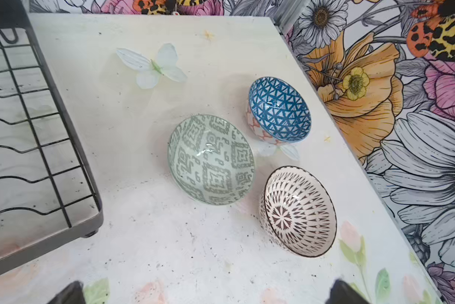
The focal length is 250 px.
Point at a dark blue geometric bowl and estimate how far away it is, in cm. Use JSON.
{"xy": [280, 111], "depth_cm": 45.7}
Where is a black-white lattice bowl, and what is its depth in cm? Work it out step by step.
Location: (297, 213)
Edge pixels: (283, 247), (315, 177)
Apparent size = √((315 - 283)² + (247 - 177)²) = 77 px
Actual size ≈ 10.7 cm
Depth = focal length × actual size / apparent size = 250 × 10.7 / 77 = 34.7 cm
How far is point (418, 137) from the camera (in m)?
0.483
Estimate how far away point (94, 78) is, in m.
0.372
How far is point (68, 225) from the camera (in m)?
0.262
